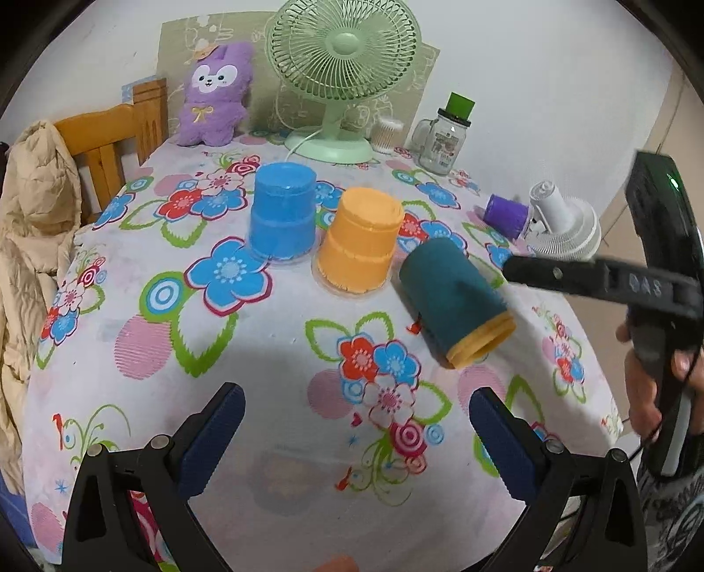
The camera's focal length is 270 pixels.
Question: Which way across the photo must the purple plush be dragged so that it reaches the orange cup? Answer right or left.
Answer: Right.

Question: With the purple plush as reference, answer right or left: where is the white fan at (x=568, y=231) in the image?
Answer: Right.

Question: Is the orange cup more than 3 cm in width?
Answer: Yep.

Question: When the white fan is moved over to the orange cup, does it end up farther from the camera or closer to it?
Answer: Closer.

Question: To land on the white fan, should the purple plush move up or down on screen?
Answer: Down.

